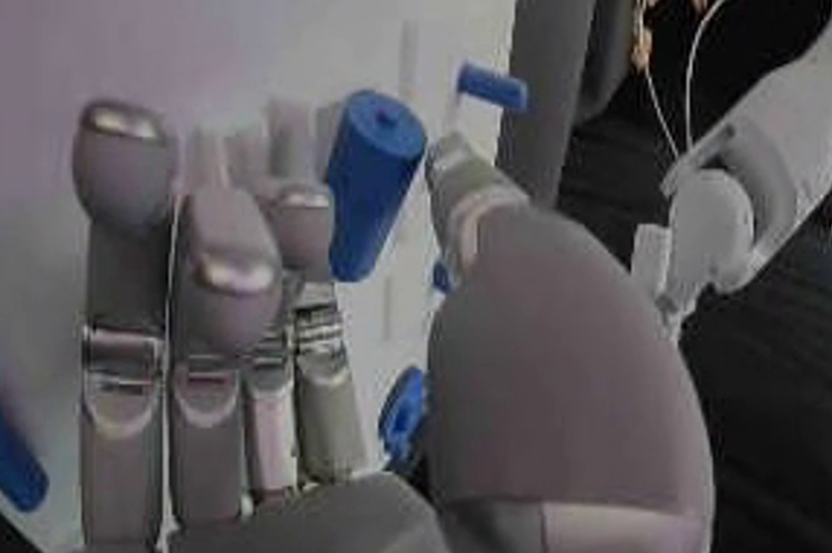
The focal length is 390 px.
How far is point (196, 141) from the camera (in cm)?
11.8
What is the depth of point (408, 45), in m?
0.18
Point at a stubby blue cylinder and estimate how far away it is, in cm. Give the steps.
Position in the image: (376, 149)
Opposite edges: (328, 176), (400, 200)
Size in pixels = √((400 - 328)² + (200 - 176)²) = 76 px
Real size ≈ 2.8 cm
Distance from the camera = focal length × real size / size in pixels = 390 × 2.8 / 76 = 14.4 cm
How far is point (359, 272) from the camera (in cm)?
16.5
